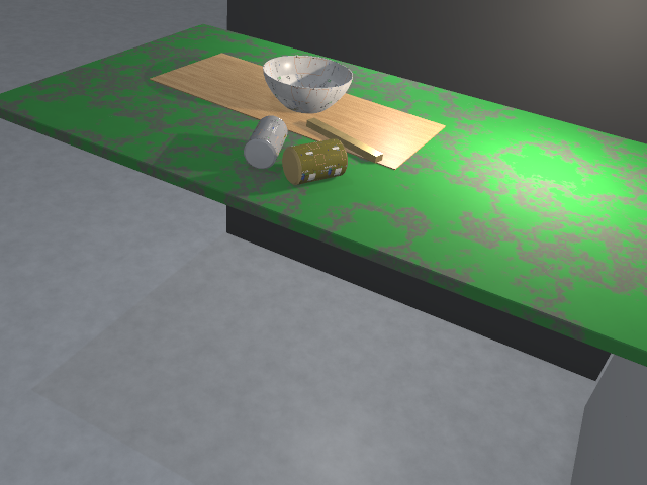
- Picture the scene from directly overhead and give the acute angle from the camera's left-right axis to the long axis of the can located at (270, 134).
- 82°
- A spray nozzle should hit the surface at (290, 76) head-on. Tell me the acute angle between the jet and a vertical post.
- 55°
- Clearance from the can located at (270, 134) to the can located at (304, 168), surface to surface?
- 15 millimetres
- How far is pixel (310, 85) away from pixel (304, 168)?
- 483 millimetres
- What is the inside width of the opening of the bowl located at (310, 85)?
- 213 millimetres
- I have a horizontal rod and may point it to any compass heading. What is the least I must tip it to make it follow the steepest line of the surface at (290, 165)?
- 90°
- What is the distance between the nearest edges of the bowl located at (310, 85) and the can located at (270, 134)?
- 126 millimetres
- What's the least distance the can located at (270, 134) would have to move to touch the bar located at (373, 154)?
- 102 millimetres
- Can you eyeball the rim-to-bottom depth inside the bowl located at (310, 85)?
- 83 millimetres
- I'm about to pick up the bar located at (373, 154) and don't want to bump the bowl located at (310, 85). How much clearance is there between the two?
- 32 millimetres
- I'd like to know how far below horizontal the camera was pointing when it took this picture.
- 36°
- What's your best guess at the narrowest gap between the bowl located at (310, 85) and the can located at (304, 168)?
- 200 millimetres
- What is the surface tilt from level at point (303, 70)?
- 62°
